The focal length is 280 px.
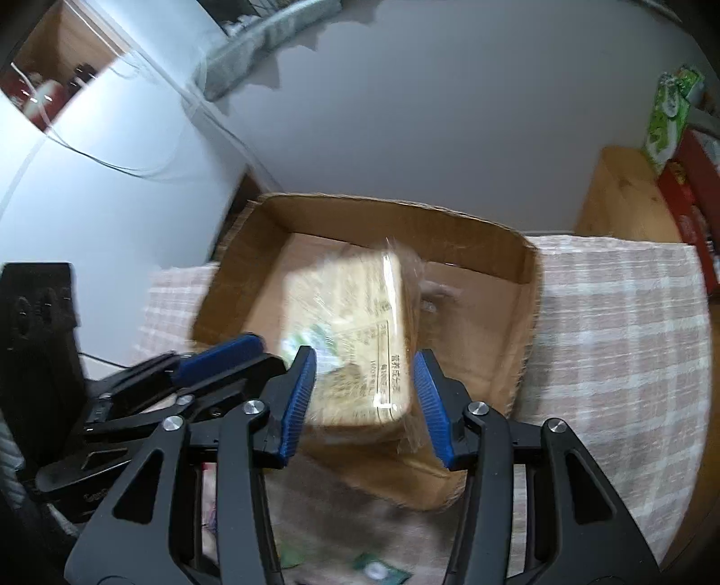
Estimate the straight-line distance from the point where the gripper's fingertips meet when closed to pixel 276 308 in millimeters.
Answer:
163

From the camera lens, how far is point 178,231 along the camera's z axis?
0.515 meters

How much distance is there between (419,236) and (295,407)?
0.505ft

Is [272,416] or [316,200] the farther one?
[316,200]

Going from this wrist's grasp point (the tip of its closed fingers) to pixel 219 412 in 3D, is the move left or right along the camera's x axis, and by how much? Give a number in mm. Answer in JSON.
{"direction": "left", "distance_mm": 58}

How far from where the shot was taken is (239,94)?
48.2 centimetres

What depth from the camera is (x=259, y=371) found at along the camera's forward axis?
0.362 ft

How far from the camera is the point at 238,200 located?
769 millimetres

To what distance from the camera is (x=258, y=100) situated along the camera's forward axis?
502mm

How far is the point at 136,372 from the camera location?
122mm

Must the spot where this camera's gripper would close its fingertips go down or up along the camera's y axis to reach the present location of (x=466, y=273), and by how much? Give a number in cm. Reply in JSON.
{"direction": "up", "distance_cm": 4.5}

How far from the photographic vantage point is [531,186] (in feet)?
2.017

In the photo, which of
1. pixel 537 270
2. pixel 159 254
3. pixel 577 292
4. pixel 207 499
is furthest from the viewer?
pixel 159 254

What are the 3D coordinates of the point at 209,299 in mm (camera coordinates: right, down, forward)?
(-145, 15, 239)

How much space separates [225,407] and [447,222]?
16.3cm

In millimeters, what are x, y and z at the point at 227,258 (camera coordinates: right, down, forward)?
(-130, -26, 247)

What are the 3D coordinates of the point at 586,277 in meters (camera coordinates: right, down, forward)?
(0.176, -0.006, 0.165)

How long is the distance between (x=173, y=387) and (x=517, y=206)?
0.860 metres

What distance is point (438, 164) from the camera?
2.059 feet

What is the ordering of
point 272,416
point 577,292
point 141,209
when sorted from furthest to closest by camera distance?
point 141,209, point 577,292, point 272,416

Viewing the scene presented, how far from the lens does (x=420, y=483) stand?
0.136 meters

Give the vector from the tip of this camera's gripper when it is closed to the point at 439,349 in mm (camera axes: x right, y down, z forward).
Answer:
(56, 11, 61)

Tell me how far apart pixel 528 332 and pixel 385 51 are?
0.522 meters

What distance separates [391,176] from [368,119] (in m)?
0.190

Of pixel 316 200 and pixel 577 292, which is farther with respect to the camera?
pixel 316 200

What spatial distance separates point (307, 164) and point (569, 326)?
0.710 meters

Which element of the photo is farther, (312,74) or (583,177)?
(583,177)
